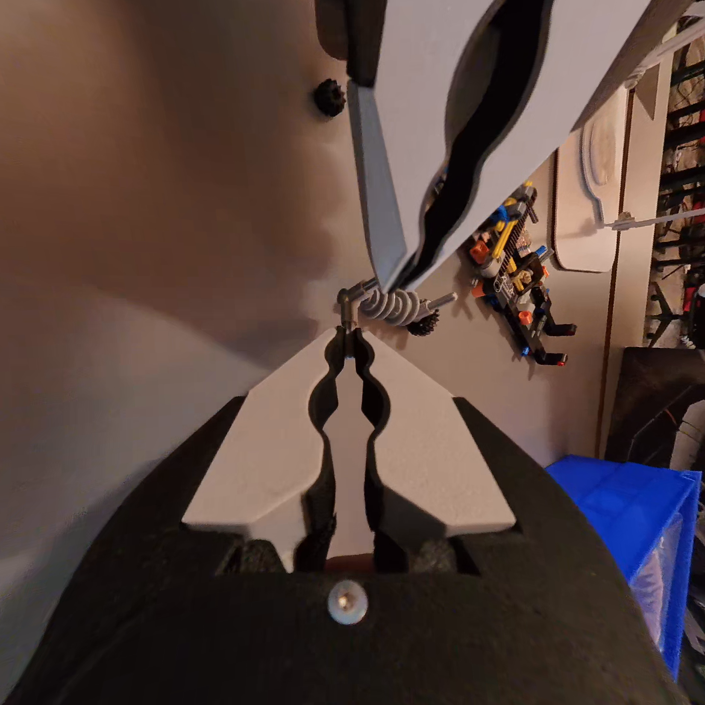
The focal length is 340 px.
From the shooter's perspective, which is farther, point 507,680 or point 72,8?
point 72,8

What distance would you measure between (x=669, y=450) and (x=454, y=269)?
0.409 meters

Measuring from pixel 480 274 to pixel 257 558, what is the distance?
210mm

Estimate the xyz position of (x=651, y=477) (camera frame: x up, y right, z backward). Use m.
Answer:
(-0.110, 0.262, -0.299)

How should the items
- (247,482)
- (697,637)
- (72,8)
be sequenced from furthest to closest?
(697,637) → (72,8) → (247,482)

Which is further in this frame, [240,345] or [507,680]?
[240,345]

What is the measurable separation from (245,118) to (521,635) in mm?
174

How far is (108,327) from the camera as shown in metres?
0.115

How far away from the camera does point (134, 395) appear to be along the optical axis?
12.1 cm

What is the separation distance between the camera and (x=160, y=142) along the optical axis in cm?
12.2

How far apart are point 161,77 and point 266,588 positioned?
15.6cm

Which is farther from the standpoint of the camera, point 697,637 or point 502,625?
point 697,637

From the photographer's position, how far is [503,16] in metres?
0.088

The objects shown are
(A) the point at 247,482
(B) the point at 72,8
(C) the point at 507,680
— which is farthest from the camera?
(B) the point at 72,8

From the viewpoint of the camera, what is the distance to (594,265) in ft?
1.230

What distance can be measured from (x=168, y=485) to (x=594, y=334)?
46.8 cm

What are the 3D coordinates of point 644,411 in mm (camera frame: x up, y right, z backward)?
(-78, 379, -446)

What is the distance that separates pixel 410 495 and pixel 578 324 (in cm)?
38.7

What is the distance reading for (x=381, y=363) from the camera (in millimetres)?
109

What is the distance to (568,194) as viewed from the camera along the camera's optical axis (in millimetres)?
323

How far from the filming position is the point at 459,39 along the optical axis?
0.075 meters

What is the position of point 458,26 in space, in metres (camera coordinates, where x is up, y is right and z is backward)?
(0.067, 0.022, -0.073)

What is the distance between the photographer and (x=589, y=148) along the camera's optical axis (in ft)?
1.087
